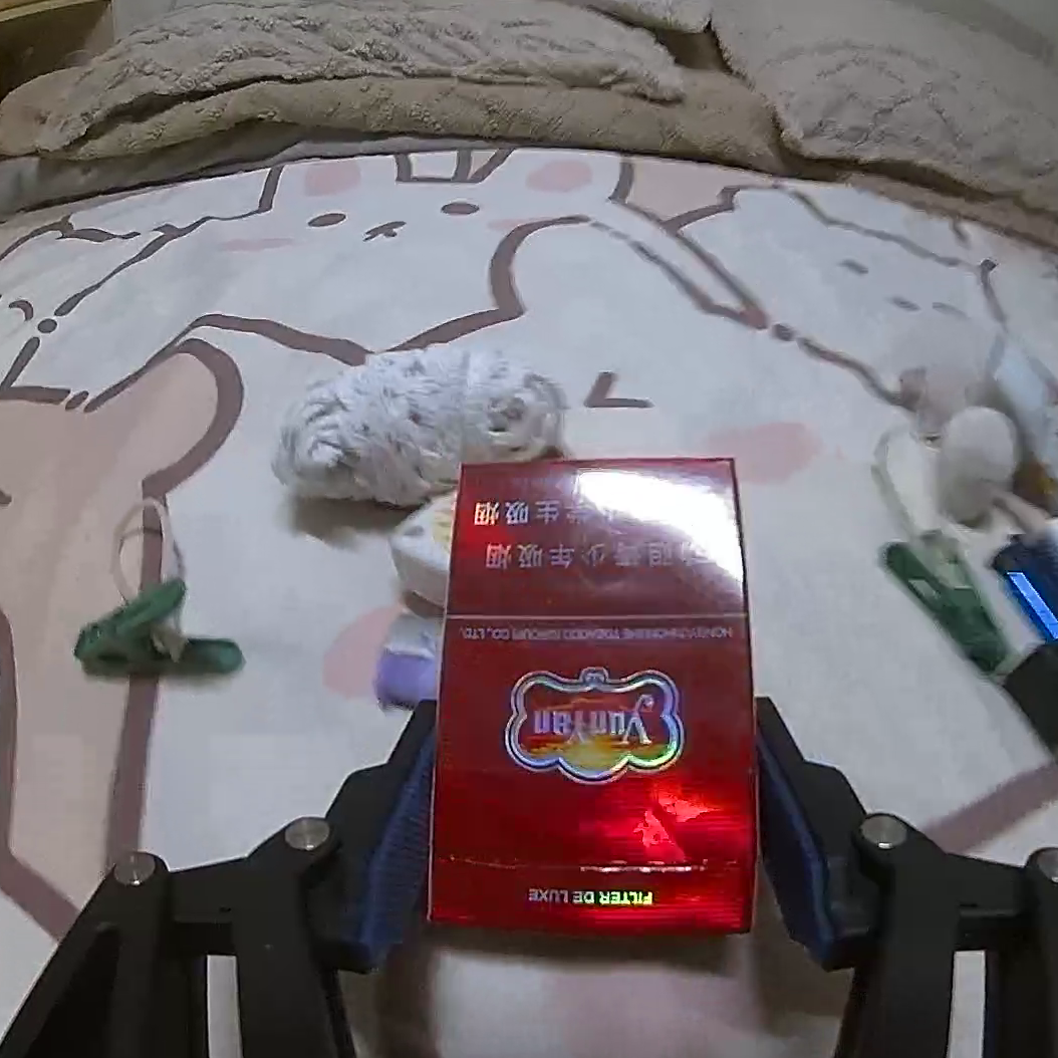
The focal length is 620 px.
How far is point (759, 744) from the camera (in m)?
0.099
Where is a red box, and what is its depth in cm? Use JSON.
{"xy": [597, 757], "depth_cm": 9.8}
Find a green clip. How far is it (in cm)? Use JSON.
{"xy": [135, 639], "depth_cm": 12.7}
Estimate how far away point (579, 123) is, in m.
0.461
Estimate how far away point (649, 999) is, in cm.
9.7
